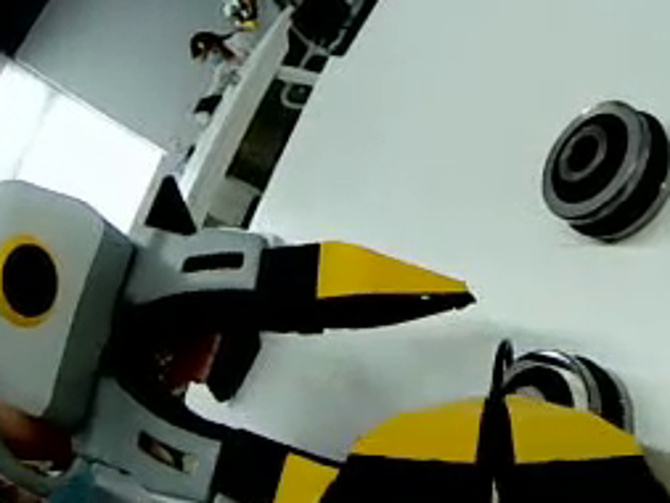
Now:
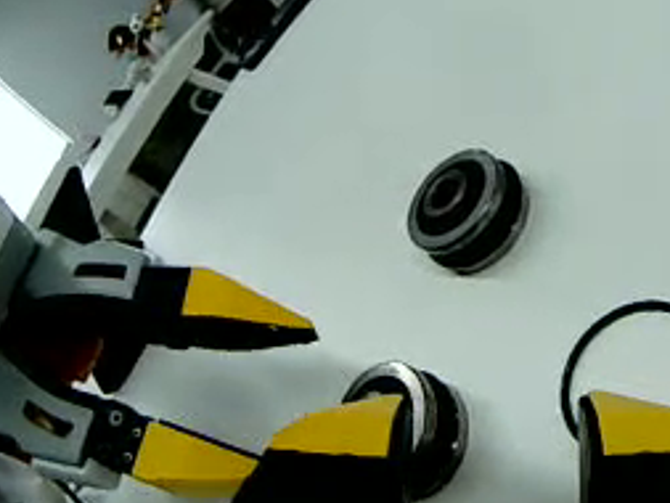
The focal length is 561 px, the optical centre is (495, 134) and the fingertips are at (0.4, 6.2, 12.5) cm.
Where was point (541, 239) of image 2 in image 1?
out of view
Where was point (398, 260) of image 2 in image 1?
[538, 232]
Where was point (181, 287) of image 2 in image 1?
[311, 266]
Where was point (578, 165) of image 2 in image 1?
out of view
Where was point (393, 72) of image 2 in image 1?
[497, 33]
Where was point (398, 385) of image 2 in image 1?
[549, 375]
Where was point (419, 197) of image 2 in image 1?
[553, 161]
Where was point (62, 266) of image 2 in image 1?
[166, 264]
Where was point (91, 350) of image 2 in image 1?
[207, 348]
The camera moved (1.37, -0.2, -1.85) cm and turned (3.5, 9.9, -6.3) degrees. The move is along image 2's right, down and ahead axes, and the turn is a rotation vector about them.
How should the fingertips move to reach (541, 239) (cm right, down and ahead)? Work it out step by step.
Same point in image 1: out of view, so can't triangulate
Depth by eye ≈ 18.1 cm
Right of the camera = (x - centre x) * depth / focal length = (541 - 495) * 18.1 / 561 = 1.5 cm
Down from the camera = (y - centre y) * depth / focal length = (239 - 134) * 18.1 / 561 = 3.4 cm
From the fingertips = (right, down, depth) - fingertips = (1.5, 3.4, 18.1) - (0.4, 6.2, 12.5) = (1.1, -2.8, 5.6) cm
Would closing now pinch that exact spot? no
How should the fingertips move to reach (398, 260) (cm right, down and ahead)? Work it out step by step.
Same point in image 1: (538, 232)
Lens distortion: too large to triangulate
Depth by eye ≈ 22.0 cm
Right of the camera ≈ -3.9 cm
Down from the camera ≈ 5.1 cm
From the fingertips = (right, down, depth) - fingertips = (-3.9, 5.1, 22.0) - (0.4, 6.2, 12.5) = (-4.3, -1.1, 9.5) cm
Would closing now pinch that exact spot? no
